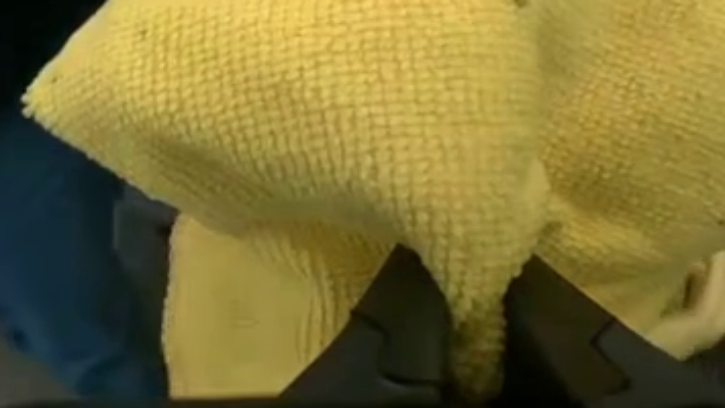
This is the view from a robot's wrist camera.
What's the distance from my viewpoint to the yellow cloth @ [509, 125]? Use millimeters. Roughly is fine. ~89 mm.
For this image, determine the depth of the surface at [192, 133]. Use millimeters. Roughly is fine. ~95 mm.
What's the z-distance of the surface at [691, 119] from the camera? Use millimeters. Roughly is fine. ~99 mm.
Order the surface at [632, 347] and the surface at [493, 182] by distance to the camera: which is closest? The surface at [632, 347].
